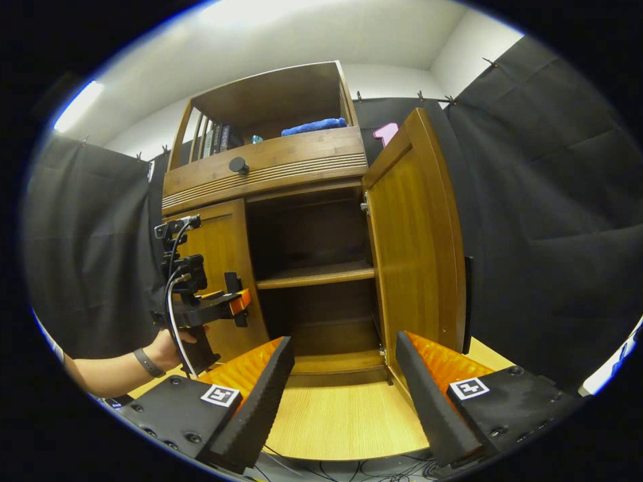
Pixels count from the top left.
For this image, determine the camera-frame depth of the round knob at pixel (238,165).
It's roughly 44.1 centimetres from the lens.
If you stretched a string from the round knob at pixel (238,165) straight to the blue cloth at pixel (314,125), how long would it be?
Somewhere around 23.8 centimetres.
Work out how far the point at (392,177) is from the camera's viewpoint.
Close to 30.3 centimetres.
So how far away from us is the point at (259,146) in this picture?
Around 47.7 centimetres.
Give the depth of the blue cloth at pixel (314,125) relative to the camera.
It's roughly 50.8 centimetres from the lens.
